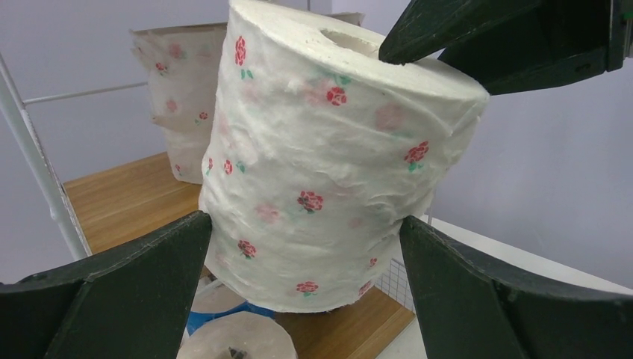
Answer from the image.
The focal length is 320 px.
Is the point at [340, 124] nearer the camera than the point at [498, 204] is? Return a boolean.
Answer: true
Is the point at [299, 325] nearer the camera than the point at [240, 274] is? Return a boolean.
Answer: false
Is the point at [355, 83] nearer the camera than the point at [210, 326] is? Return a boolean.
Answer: true
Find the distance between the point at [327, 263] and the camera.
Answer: 13.1 centimeters
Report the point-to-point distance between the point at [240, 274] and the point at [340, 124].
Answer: 8.3 centimeters
